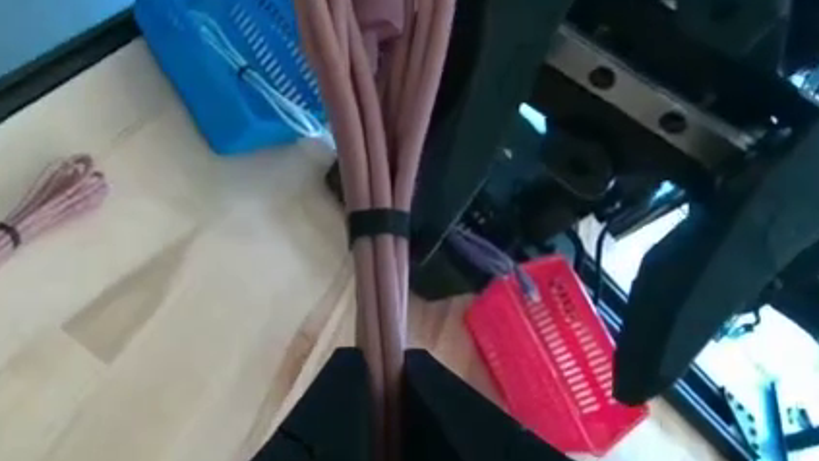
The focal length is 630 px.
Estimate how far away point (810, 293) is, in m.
0.168
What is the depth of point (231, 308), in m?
0.389
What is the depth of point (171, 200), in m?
0.401
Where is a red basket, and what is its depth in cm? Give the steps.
Position in the image: (574, 421)
Opposite edges: (509, 278), (601, 455)
Size in the image = sqrt((601 - 509)**2 + (455 - 278)**2) = 199 px
Physical size ~ 14.7 cm
Depth = focal length * physical size / size in the image = 630 * 14.7 / 199 = 46.5 cm
